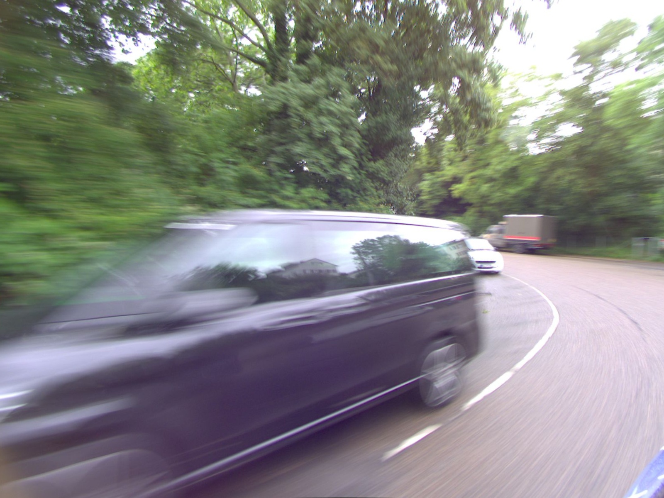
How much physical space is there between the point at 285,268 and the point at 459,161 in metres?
46.7

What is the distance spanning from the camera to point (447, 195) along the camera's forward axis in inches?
1972

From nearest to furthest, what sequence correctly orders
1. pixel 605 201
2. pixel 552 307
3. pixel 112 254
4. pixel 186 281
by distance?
pixel 186 281, pixel 112 254, pixel 552 307, pixel 605 201

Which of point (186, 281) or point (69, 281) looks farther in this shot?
point (69, 281)

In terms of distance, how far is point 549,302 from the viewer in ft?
34.1

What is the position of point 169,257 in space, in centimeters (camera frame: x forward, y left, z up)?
(243, 94, -5)

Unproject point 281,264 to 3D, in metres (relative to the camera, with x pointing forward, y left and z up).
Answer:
(3.19, 0.38, -0.12)

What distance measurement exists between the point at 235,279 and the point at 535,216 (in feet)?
111

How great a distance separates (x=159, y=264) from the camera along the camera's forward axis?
2.34m

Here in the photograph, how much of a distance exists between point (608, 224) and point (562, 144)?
33.6 feet

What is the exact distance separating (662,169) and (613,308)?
1090 inches

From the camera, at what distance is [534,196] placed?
36.7 m

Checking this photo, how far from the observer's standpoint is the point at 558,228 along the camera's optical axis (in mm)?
36003

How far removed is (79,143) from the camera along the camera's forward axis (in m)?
6.11

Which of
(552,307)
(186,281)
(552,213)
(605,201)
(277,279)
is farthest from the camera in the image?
(552,213)

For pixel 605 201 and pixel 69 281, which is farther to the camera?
pixel 605 201

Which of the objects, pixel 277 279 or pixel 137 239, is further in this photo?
pixel 137 239

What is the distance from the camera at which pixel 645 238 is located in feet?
104

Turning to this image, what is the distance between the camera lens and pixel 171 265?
2.41 metres

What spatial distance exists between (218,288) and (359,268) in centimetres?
144

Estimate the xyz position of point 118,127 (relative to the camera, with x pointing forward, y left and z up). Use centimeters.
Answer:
(607, 309, 170)

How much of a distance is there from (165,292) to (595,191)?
37.0 m

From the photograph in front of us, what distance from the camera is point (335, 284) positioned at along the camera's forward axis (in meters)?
4.04
